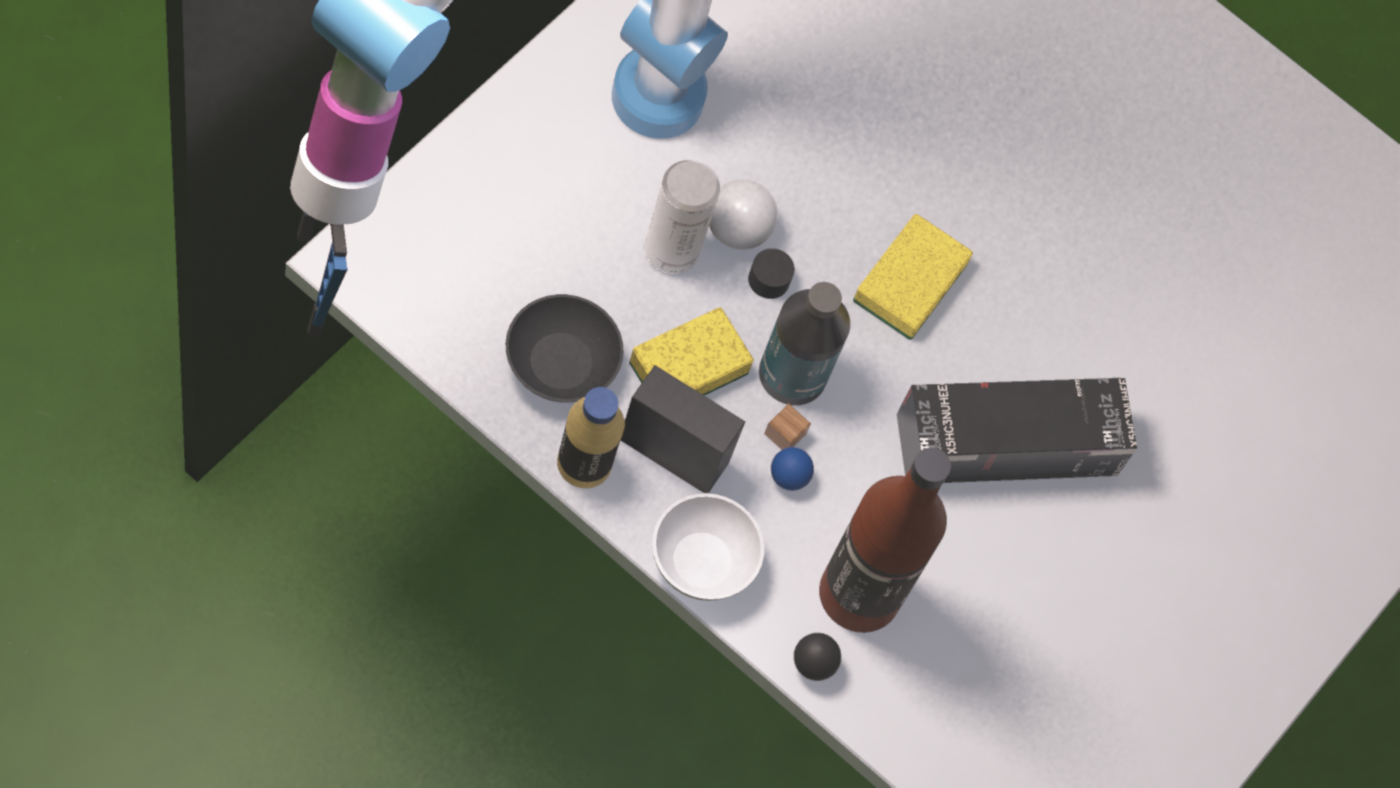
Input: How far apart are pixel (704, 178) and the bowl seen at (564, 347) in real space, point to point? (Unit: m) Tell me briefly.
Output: The direct distance between pixel (704, 178) and the bowl seen at (564, 347) works out to 0.21 m.
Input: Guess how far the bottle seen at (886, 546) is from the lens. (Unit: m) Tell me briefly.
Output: The bottle seen at (886, 546) sits 2.42 m from the camera.
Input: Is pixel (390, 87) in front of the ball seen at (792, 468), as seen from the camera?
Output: yes
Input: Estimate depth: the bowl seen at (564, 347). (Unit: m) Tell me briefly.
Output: In camera coordinates, the bowl seen at (564, 347) has a depth of 2.66 m.
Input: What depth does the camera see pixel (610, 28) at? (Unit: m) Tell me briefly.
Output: Pixel (610, 28) has a depth from the camera of 2.81 m.
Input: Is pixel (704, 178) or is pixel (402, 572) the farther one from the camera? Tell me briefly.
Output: In this photo, of pixel (704, 178) and pixel (402, 572), the more distant one is pixel (402, 572).
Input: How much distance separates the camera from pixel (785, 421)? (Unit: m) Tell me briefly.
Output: Pixel (785, 421) has a depth from the camera of 2.64 m.
